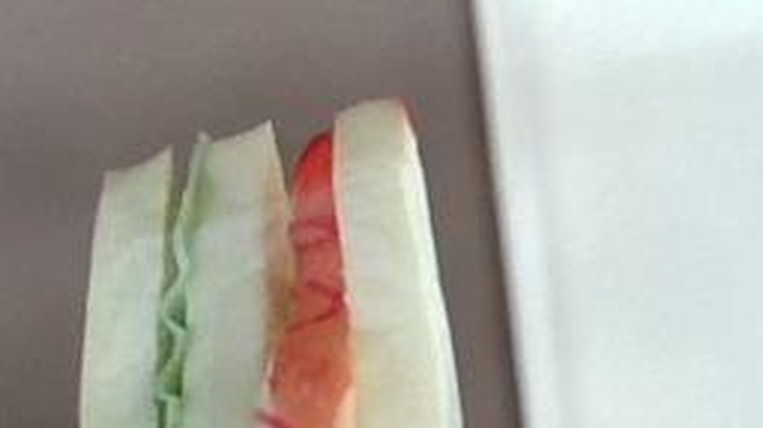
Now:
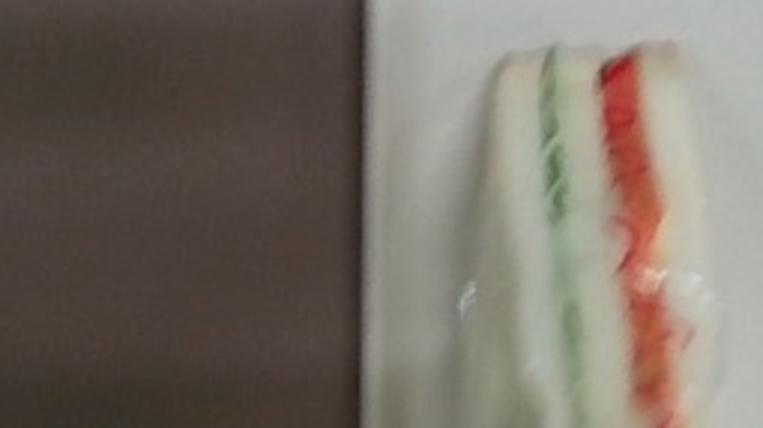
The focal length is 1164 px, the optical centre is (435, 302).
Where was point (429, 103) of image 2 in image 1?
out of view
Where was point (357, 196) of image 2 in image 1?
[471, 65]
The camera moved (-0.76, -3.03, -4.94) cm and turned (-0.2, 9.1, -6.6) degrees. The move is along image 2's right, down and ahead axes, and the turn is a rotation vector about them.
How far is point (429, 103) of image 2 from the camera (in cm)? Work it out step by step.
In image 1: out of view, so can't triangulate
Estimated depth ≈ 32.5 cm
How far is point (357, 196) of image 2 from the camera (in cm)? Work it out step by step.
In image 1: (471, 65)
Lens distortion: small
Without the rotation = (471, 65) rotated by (0.2, -9.1, 6.6) degrees = (313, 54)
Disparity in y = 54 - 196 = -142 px
Pixels from centre = 54 - 302 = -248 px
Depth = (focal length · move down - pixels from centre · move ahead) / disparity = (1164 · (-3.03) - (-248) · (-4.94)) / (-142) = (-3526.92 - 1225.12) / (-142) = -4752.04 / (-142) = 33.5 cm
